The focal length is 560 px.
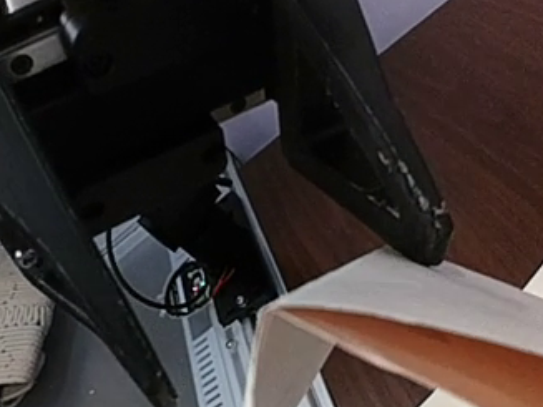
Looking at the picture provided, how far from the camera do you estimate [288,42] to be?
0.466 feet

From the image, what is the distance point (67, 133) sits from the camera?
0.14 meters

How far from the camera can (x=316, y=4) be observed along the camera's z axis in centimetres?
12.7

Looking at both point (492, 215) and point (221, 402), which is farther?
point (221, 402)

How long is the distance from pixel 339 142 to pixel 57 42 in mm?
78

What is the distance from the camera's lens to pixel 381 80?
4.78 inches

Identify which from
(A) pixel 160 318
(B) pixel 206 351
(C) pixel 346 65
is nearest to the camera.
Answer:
(C) pixel 346 65

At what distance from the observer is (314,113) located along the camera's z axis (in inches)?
6.04

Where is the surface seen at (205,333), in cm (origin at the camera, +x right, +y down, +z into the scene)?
(-7.0, 13.9, 59.0)

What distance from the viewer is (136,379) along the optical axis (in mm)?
93

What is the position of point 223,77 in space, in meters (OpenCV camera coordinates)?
(-0.013, -0.036, 0.157)

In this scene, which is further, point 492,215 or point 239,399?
point 239,399

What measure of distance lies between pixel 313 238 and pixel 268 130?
0.26 m

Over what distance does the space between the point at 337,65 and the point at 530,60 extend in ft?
1.69

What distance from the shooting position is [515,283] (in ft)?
1.35

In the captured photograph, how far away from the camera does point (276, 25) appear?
0.474 feet

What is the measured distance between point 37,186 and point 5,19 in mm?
55

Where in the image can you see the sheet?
(477, 328)
